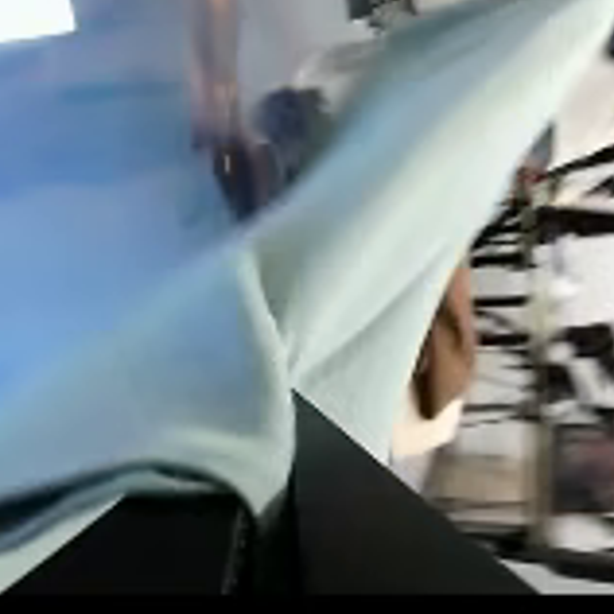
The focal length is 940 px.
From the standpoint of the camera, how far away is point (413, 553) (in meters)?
0.12

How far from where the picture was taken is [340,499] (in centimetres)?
12.8

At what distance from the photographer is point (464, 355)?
1016mm

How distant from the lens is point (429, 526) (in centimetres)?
12.2

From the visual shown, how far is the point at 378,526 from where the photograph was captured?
121mm

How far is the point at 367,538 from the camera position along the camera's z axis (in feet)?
0.39

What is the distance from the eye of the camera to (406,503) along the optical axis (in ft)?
0.42

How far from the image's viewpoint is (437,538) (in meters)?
0.12
